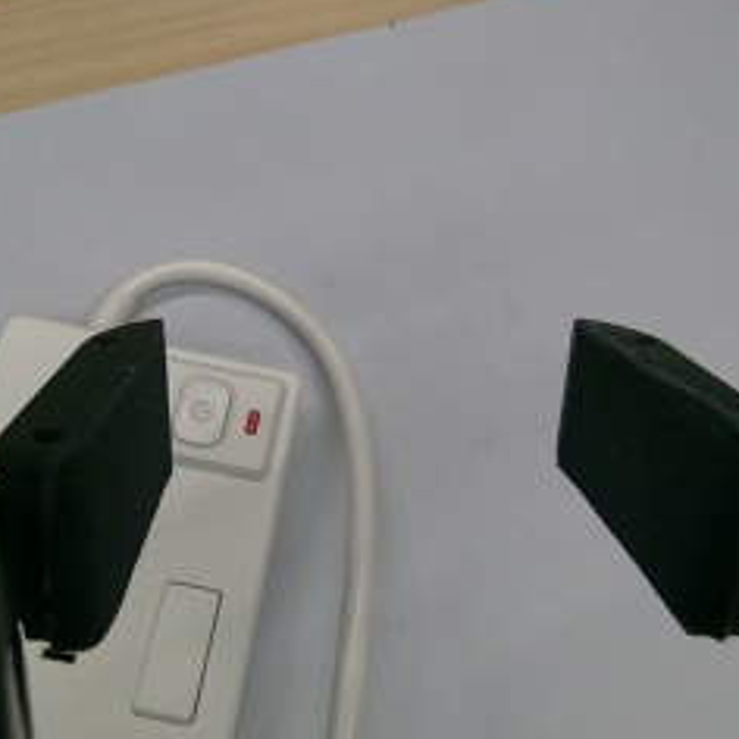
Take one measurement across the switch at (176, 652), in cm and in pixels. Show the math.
Actual size ≈ 1.3 cm
Edges: (150, 647), (205, 659)
Size in the image = √((205 − 150)² + (659 − 647)²) = 56 px
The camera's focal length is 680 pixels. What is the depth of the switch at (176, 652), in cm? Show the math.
Distance from the camera = focal length × actual size ÷ size in the image = 680 × 1.3 ÷ 56 = 15.8 cm
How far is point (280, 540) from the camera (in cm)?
19.4
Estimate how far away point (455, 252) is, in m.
0.242
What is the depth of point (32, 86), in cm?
28.4
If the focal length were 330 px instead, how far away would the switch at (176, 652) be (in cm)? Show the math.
Distance from the camera = focal length × actual size ÷ size in the image = 330 × 1.3 ÷ 56 = 7.7 cm
